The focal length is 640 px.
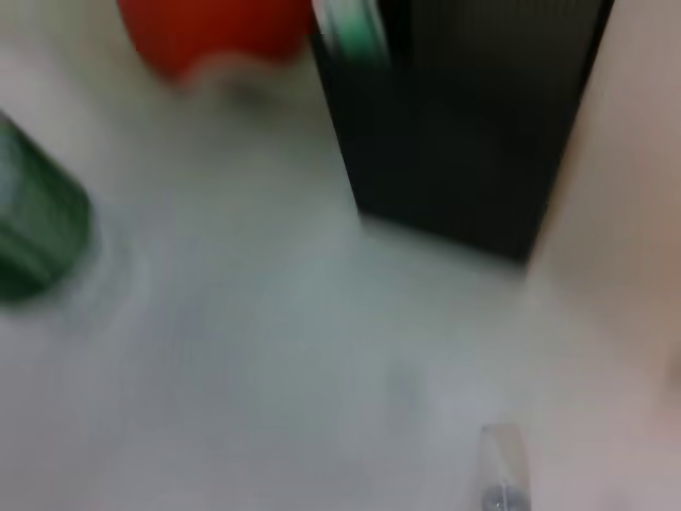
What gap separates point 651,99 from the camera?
0.947 feet

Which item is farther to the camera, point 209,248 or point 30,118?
point 30,118

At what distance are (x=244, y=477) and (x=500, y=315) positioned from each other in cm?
12.2

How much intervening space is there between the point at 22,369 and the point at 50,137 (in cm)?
12.0

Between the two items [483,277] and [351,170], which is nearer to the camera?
[351,170]

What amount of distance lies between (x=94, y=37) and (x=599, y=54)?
259 mm

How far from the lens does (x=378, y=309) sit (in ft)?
0.897

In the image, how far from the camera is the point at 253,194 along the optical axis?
302 millimetres

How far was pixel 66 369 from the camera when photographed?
0.284 meters

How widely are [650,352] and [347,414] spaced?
121 millimetres

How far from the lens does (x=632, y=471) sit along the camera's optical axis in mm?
238

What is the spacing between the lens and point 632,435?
0.242m

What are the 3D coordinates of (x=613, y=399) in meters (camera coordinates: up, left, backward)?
(-0.054, -0.101, -0.248)

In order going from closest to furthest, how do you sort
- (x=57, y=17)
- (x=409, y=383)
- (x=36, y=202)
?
(x=36, y=202), (x=409, y=383), (x=57, y=17)

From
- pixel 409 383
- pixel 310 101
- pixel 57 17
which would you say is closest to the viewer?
pixel 409 383

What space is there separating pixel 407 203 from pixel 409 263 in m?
0.052

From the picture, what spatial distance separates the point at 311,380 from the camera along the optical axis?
0.267 metres

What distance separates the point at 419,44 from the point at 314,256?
9.9 cm

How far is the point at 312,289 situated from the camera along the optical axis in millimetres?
281

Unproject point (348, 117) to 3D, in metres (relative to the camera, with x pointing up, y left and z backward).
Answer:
(0.043, 0.000, -0.198)

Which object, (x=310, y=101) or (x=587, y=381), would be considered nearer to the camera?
(x=587, y=381)

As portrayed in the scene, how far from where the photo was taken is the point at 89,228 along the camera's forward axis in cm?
25.6

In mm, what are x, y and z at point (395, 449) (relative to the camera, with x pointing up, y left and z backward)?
(-75, -19, -252)
